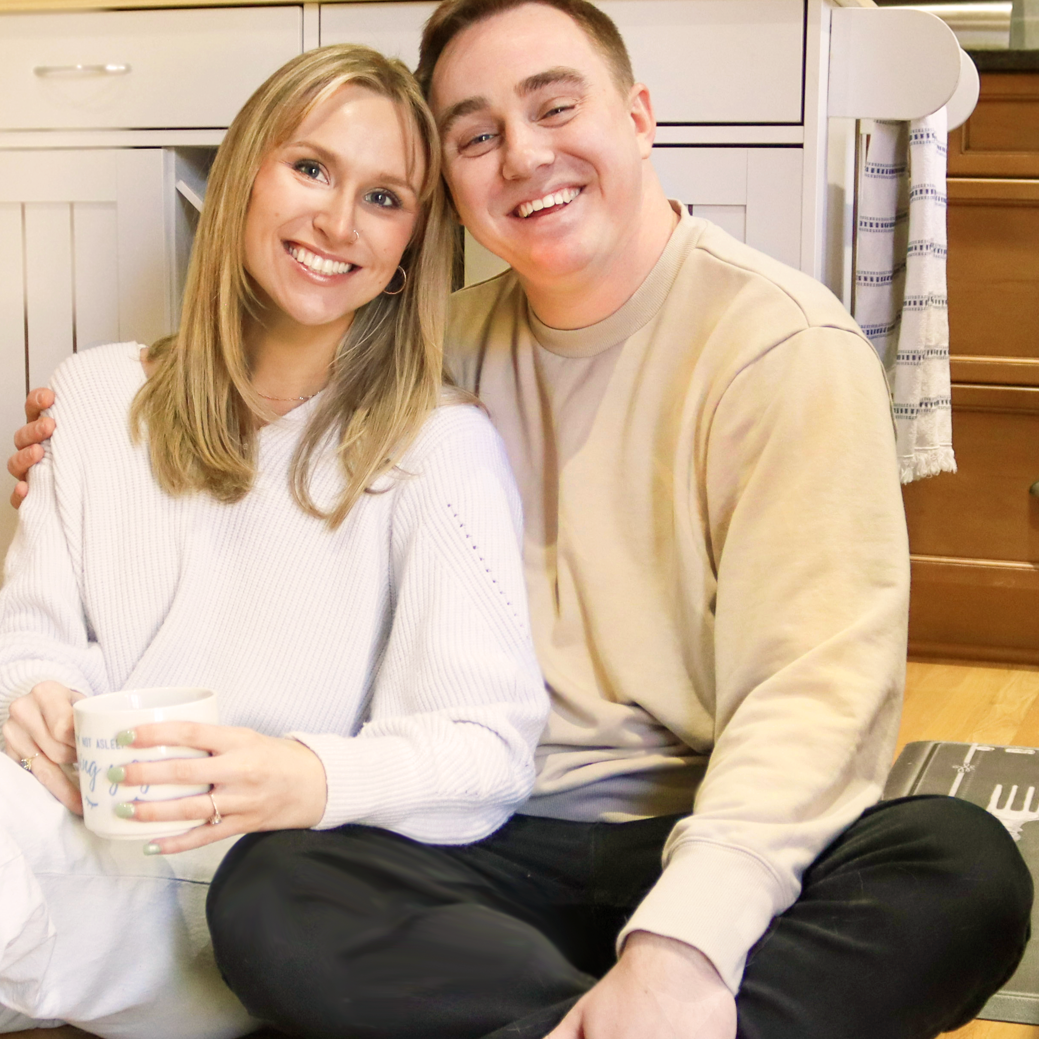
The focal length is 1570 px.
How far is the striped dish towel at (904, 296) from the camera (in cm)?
155.3
